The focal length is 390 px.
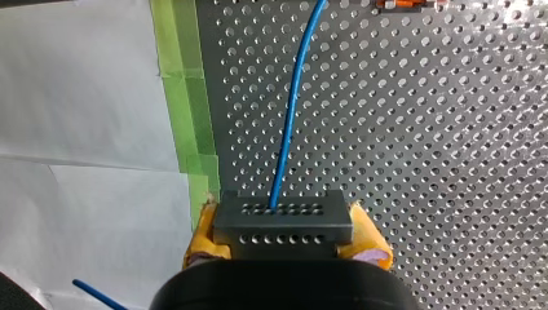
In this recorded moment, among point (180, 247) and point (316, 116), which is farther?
point (180, 247)

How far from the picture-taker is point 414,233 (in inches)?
18.74

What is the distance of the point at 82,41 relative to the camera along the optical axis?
1.461 ft

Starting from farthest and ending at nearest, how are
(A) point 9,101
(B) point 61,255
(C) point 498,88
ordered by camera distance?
(B) point 61,255 → (A) point 9,101 → (C) point 498,88

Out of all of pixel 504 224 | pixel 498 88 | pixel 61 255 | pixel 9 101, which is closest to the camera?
pixel 498 88

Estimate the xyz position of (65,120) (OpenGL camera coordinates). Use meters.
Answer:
(-0.265, 0.057, -0.492)

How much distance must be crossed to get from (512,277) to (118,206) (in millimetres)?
514

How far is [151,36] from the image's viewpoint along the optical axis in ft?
1.407

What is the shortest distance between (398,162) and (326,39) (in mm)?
158

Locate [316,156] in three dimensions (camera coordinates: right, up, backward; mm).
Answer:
(47, 10, -453)

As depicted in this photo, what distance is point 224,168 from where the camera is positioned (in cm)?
47.7

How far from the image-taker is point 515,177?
1.405 feet

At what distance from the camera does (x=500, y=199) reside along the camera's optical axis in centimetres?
44.1

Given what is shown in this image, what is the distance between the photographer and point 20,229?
1.907 ft

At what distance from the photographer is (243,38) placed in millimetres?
414

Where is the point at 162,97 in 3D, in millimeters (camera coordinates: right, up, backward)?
(-132, 80, -454)

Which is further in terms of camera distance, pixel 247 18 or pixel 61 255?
pixel 61 255

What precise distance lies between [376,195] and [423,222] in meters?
0.065

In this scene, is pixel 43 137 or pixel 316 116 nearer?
pixel 316 116

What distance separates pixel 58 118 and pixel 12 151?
0.329ft

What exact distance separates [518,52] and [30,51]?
53.4cm

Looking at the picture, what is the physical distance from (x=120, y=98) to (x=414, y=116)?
33.7 centimetres

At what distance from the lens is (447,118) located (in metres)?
0.415
